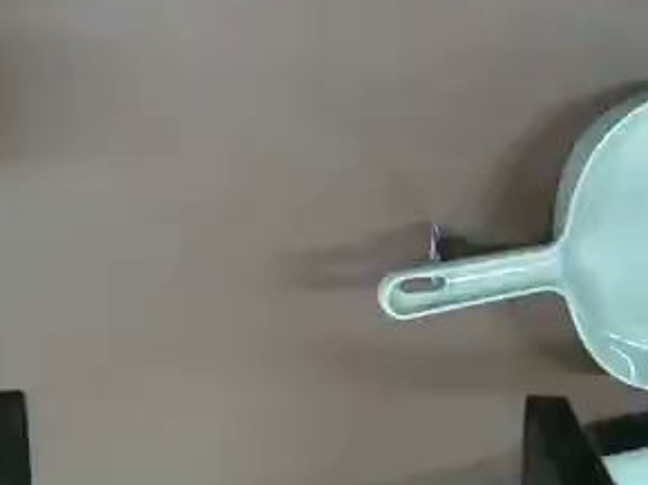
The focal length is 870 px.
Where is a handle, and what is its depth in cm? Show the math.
Position in the image: (470, 282)
Opposite edges: (381, 298), (557, 266)
Apparent span = sqrt((557 - 381)**2 + (298 - 266)**2) = 179 px
Real span ~ 12.1 cm
Depth = focal length * real span / apparent span = 870 * 12.1 / 179 = 58.8 cm
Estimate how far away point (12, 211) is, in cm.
63.1
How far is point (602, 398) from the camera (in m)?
0.661
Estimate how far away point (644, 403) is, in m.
0.662
